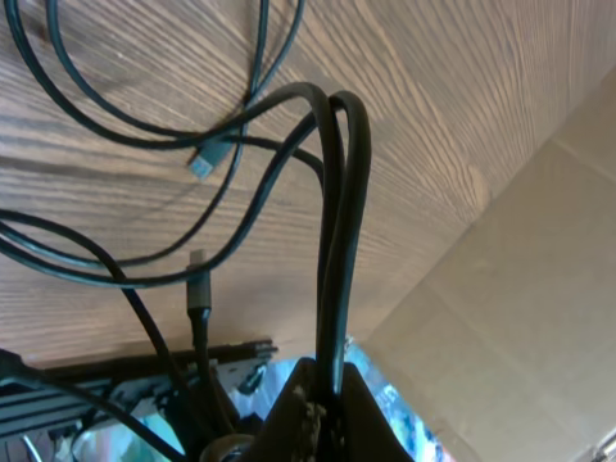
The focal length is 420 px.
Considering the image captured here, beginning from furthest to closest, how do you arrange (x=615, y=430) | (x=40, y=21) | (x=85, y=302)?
(x=615, y=430), (x=85, y=302), (x=40, y=21)

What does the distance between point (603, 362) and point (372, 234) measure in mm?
502

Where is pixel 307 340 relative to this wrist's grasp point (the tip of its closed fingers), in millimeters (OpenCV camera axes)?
(-5, 147, 596)

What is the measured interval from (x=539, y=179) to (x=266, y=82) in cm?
70.6

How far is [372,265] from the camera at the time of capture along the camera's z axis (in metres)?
0.647

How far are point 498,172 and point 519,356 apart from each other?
35.0 centimetres

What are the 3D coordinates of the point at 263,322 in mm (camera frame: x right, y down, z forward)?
(-56, 118, 541)

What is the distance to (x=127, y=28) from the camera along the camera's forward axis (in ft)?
0.696

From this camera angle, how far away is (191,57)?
0.796ft

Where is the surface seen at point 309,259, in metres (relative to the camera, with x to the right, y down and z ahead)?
(0.003, 0.034, 0.500)

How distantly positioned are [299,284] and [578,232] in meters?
0.561

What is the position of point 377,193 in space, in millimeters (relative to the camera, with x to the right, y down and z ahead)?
(84, -45, 496)

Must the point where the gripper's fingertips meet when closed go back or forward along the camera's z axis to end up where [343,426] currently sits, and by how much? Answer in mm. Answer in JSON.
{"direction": "back", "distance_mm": 31}

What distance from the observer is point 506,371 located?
2.539 ft

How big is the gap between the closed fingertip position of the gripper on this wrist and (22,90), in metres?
0.203

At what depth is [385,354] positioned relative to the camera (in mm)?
908

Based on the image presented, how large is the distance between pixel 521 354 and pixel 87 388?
0.722 metres

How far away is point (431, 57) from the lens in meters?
0.381

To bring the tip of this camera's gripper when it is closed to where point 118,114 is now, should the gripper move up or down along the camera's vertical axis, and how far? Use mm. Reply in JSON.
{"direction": "up", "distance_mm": 98}

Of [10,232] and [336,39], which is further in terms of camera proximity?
[336,39]

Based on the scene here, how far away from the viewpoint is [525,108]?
0.607 m

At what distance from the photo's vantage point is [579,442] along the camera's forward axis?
0.697 metres

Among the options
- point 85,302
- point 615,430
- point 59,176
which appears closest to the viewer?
point 59,176

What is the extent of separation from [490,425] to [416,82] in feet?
2.255

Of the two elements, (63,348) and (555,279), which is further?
(555,279)

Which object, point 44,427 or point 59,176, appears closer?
point 59,176

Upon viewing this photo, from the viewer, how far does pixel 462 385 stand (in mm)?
813
